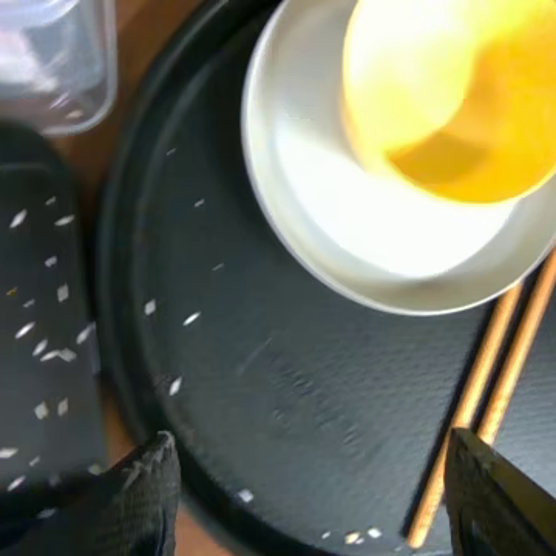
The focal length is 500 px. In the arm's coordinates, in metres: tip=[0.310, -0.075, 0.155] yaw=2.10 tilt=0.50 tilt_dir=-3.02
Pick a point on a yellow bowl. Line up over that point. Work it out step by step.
Yellow bowl: pixel (467, 74)
Going straight down, the gripper lands at: (244, 344)
Offset right in the image ≈ 0.121 m
Offset up in the image ≈ 0.147 m
Image right, in the arm's axes = (cos(yaw), sin(yaw)) = (cos(2.10), sin(2.10)) = (-0.505, 0.863)
Image up, in the arm's axes = (-sin(yaw), cos(yaw)) = (-0.863, -0.505)
Move = offset right * image right + offset up * image up = 0.121 * (-0.505, 0.863) + 0.147 * (-0.863, -0.505) = (-0.188, 0.030) m
Target = tip + move = (0.310, -0.075) + (-0.188, 0.030) = (0.122, -0.045) m
Length of the move = sqrt((-0.188)^2 + 0.030^2) = 0.190 m
Lined up to begin with (within 0.02 m)? 0.190 >= 0.02, so no
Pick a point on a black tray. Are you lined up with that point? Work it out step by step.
Black tray: pixel (306, 414)
Going straight down, the gripper lands at: (244, 344)
Offset right in the image ≈ 0.033 m
Offset up in the image ≈ -0.039 m
Image right, in the arm's axes = (cos(yaw), sin(yaw)) = (cos(2.10), sin(2.10)) = (-0.505, 0.863)
Image up, in the arm's axes = (-sin(yaw), cos(yaw)) = (-0.863, -0.505)
Move = offset right * image right + offset up * image up = 0.033 * (-0.505, 0.863) + (-0.039) * (-0.863, -0.505) = (0.017, 0.048) m
Target = tip + move = (0.310, -0.075) + (0.017, 0.048) = (0.327, -0.027) m
Length of the move = sqrt(0.017^2 + 0.048^2) = 0.051 m
Lined up (within 0.02 m)? 0.051 >= 0.02, so no
